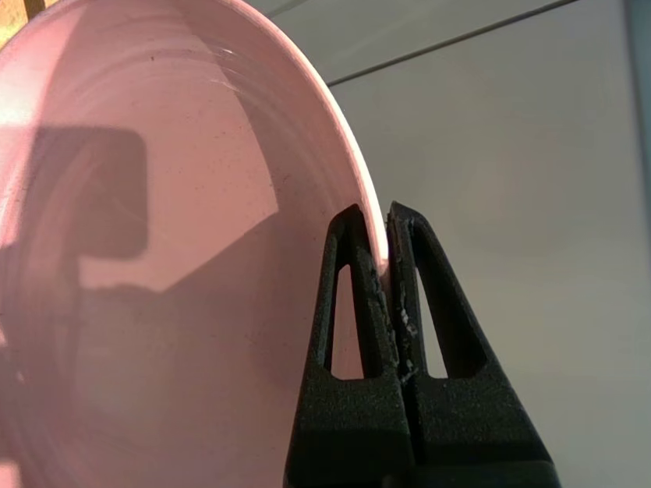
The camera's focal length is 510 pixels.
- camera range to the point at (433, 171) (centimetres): 33.5
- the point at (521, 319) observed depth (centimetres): 31.3
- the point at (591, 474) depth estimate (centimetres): 30.3
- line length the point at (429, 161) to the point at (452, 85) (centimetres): 5.1
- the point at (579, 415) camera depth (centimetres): 30.1
